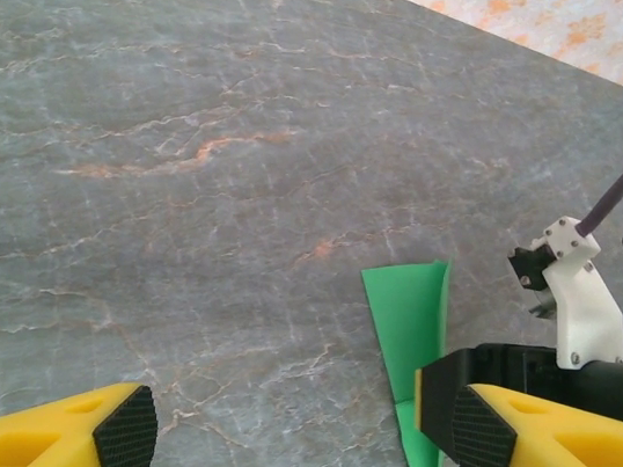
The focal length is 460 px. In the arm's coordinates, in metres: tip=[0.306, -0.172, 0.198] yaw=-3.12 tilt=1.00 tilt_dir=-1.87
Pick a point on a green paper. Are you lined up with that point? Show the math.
Green paper: pixel (409, 294)
Where the gripper would land if it went straight down: (160, 448)
Offset right in the image ≈ 0.173 m
Offset up in the image ≈ 0.111 m
Image right, in the arm's axes = (cos(yaw), sin(yaw)) = (cos(-3.12), sin(-3.12)) = (-1.000, -0.022)
Image up, in the arm's axes = (-sin(yaw), cos(yaw)) = (0.022, -1.000)
Move = offset right · image right + offset up · image up = 0.173 · (-1.000, -0.022) + 0.111 · (0.022, -1.000) = (-0.171, -0.115) m
New position = tip + move = (0.306, -0.172) + (-0.171, -0.115) = (0.135, -0.287) m
Length of the move = √((-0.171)² + (-0.115)²) = 0.206 m
Lined up (within 0.02 m)? 0.206 ≥ 0.02, so no
